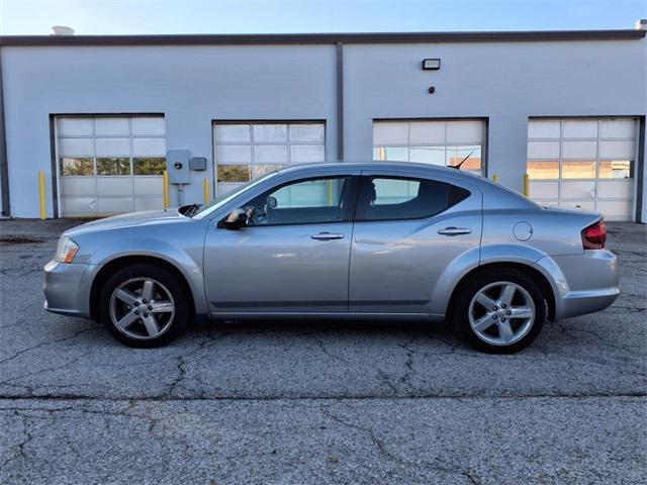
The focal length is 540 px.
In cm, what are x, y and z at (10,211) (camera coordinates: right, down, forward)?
(-874, -86, 1509)

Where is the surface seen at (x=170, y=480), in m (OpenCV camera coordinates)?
(-0.73, 1.14, 2.59)

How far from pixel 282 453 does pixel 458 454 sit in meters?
0.93

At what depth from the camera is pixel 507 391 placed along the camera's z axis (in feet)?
12.1

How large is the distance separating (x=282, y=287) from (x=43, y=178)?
13.0 meters

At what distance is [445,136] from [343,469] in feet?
44.0

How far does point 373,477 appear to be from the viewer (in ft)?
8.64

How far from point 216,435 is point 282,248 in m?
1.74

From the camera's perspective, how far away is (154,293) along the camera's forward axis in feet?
14.7

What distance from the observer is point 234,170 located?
15148 millimetres

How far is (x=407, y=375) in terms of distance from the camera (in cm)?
397

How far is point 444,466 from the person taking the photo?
2.74m

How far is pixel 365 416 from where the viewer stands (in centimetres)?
329

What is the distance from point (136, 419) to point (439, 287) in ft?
8.11

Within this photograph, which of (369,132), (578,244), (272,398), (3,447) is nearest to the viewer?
(3,447)

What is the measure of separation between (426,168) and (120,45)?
12631 mm

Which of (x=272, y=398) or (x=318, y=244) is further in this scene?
(x=318, y=244)

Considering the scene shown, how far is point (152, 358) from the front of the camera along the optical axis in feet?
14.1

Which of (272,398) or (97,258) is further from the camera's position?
(97,258)

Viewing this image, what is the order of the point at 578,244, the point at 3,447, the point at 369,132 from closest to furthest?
the point at 3,447, the point at 578,244, the point at 369,132

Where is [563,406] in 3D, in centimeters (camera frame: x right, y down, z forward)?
(153, 105, 344)

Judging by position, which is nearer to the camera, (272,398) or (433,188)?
(272,398)

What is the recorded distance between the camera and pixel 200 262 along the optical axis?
14.5 feet
